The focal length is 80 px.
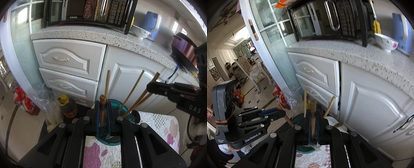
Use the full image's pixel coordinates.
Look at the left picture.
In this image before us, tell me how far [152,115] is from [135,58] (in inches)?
12.39

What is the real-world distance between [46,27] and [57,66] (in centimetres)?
31.4

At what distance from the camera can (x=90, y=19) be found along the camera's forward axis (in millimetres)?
301

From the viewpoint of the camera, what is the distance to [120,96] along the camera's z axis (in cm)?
55.8

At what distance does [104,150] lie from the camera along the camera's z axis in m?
0.223

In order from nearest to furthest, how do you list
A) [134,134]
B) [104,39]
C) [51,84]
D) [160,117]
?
[134,134] < [104,39] < [160,117] < [51,84]

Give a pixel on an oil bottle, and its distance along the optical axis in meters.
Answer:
(67, 107), 0.561 meters

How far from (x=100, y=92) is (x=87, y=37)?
0.381m

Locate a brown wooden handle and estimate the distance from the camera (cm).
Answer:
(102,111), 11.8 cm

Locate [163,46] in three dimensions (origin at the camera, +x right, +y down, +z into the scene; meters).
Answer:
(0.614, -0.382, 0.558)

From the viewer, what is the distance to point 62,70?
0.438 metres

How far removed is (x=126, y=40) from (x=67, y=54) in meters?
0.277

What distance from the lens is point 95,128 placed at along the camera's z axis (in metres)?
0.071

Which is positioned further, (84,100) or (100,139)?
(84,100)

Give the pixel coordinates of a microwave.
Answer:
(90,11)

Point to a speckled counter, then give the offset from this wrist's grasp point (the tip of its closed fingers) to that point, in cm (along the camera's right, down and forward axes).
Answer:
(90, 34), offset (-4.6, -23.0, 13.7)

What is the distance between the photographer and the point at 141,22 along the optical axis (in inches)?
17.85

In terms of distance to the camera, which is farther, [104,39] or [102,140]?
[104,39]

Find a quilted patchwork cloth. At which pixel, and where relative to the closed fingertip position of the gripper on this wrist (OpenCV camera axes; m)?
[161, 124], offset (0.335, 0.189, 0.185)

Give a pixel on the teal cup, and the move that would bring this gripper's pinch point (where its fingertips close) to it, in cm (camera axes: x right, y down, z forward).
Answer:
(115, 143), offset (3.2, 11.4, 2.7)

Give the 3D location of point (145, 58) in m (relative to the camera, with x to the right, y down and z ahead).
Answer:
(0.194, -0.118, 0.308)

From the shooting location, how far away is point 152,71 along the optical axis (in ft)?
1.157

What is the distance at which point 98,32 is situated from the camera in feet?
0.863
